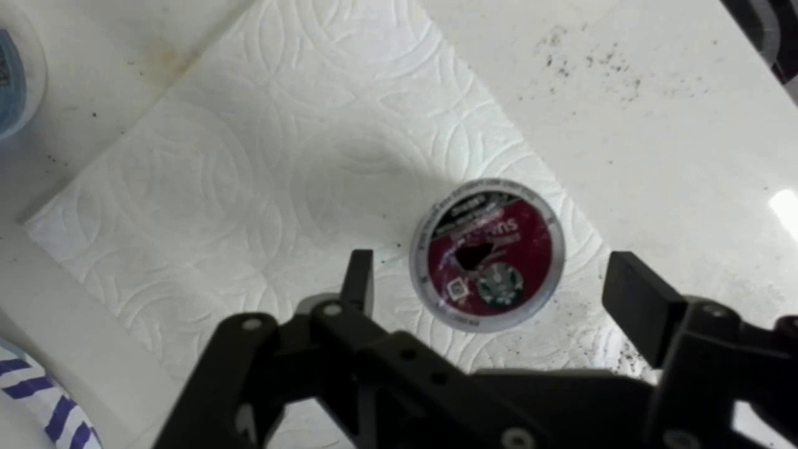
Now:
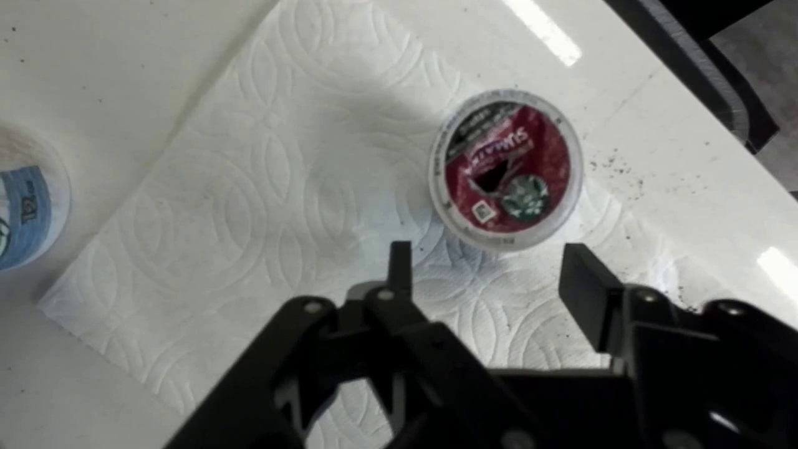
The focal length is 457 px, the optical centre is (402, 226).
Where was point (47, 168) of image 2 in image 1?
[18, 34]
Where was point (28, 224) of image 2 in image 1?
[2, 91]
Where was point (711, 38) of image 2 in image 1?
out of view
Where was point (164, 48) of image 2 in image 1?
out of view
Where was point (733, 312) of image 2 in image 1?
on the gripper
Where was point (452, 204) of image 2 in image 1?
moved
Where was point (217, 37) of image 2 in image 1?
out of view
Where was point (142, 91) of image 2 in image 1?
out of view
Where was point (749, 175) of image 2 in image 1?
[753, 81]
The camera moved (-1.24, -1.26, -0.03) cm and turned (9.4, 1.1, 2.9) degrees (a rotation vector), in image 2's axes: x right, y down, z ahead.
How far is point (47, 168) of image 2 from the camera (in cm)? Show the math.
Match in image 1: (18, 34)
Lens distortion: small
Corrected for the turn = (18, 34) rotated by (-9.4, -1.1, -2.9) degrees = (15, 134)
Disparity in y = 134 − 168 = -34 px
Pixels from centre = 134 − 226 = -92 px
Depth = (focal length × move down − pixels from centre × move ahead) ÷ disparity = (457 × (-1.26) − (-92) × (-0.03)) ÷ (-34) = (-575.82 − 2.76) ÷ (-34) = -578.58 ÷ (-34) = 17.0 cm
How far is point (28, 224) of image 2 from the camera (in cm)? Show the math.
Match in image 1: (2, 91)
Lens distortion: small
Corrected for the turn = (2, 91) rotated by (-9.4, -1.1, -2.9) degrees = (-6, 188)
Disparity in y = 188 − 224 = -36 px
Pixels from centre = 188 − 226 = -38 px
Depth = (focal length × move down − pixels from centre × move ahead) ÷ disparity = (457 × (-1.26) − (-38) × (-0.03)) ÷ (-36) = (-575.82 − 1.14) ÷ (-36) = -576.96 ÷ (-36) = 16.0 cm
